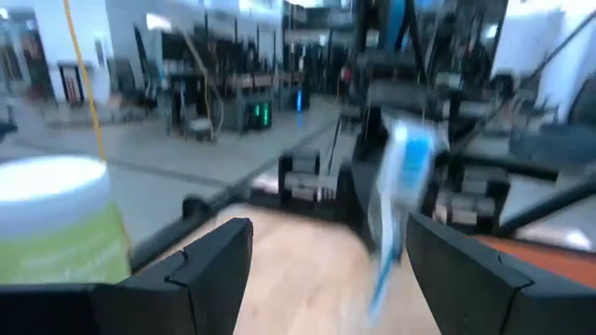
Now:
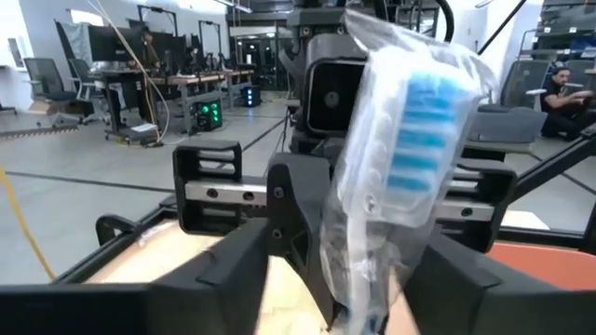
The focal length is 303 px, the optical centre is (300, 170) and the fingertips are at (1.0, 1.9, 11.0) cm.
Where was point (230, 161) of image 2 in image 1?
[312, 165]
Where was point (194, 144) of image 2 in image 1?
[291, 153]
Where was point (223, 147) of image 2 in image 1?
[310, 156]
